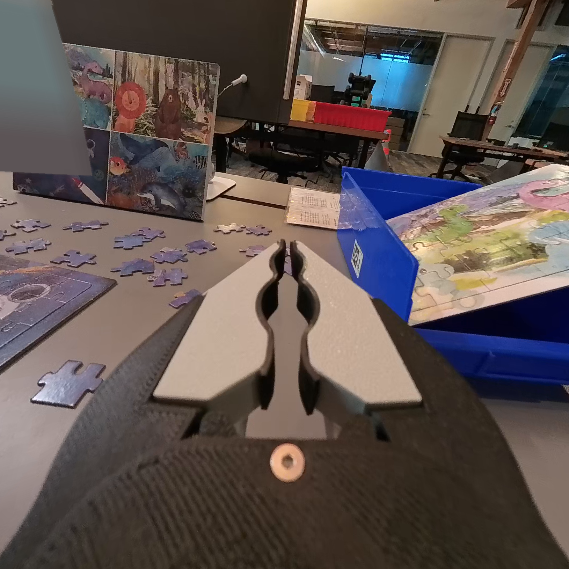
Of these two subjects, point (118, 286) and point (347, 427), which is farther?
point (118, 286)

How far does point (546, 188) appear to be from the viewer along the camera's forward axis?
326 mm

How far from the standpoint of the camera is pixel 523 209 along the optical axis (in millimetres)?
310

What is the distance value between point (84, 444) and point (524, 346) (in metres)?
0.248

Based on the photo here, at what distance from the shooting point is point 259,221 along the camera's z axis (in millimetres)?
461

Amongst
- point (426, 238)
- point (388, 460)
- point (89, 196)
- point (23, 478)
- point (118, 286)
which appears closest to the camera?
point (388, 460)

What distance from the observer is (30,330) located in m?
0.225

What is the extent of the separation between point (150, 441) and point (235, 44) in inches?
20.35

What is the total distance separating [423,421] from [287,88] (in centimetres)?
47.8

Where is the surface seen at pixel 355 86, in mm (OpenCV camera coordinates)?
(492, -1380, 1852)

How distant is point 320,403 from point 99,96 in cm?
52.9

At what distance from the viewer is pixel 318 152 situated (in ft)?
7.633

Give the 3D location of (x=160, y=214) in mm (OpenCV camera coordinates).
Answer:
(-190, -111, 430)

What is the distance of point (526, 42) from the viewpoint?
14.302 feet

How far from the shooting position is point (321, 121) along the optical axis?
5.107 ft

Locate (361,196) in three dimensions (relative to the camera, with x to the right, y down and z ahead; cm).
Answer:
(8.1, -9.3, 28.6)

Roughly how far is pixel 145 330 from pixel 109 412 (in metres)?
0.192

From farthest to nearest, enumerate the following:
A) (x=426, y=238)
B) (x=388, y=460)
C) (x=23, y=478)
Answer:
1. (x=426, y=238)
2. (x=23, y=478)
3. (x=388, y=460)

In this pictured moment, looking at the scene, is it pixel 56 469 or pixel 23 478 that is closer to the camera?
pixel 56 469

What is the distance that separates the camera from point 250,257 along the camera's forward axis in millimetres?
361

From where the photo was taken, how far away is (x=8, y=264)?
0.292 meters

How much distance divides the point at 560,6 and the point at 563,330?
800.9 centimetres
